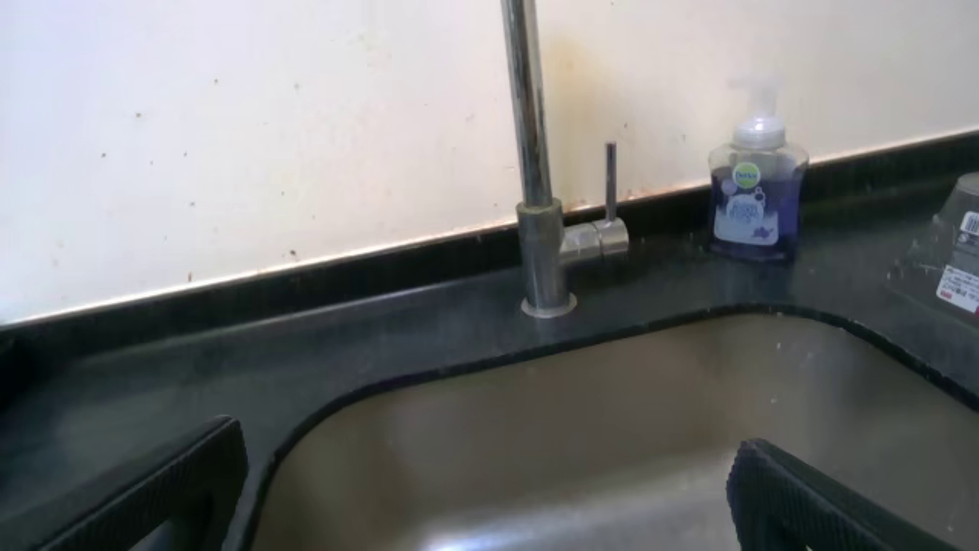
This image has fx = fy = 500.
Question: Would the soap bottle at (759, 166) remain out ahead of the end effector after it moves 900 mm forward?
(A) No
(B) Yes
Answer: A

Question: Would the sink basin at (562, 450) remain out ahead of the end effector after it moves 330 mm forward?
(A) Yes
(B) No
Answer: B

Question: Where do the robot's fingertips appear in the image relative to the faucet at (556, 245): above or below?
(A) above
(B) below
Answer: B

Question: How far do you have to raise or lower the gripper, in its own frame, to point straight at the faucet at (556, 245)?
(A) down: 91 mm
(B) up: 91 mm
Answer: A

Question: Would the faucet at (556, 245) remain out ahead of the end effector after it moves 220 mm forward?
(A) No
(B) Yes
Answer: B

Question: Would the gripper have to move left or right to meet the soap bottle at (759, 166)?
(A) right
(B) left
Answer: A

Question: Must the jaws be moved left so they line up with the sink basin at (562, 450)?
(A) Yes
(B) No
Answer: B

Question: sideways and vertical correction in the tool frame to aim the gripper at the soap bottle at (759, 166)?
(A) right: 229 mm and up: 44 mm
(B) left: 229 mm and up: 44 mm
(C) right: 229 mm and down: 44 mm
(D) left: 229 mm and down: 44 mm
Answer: C

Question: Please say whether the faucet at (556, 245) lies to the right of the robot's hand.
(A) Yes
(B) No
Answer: A

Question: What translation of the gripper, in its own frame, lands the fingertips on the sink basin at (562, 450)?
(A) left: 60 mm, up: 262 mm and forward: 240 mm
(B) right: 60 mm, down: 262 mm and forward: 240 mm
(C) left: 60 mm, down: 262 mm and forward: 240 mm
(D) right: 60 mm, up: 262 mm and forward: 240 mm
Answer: B

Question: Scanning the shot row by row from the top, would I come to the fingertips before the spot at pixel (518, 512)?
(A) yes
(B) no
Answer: A

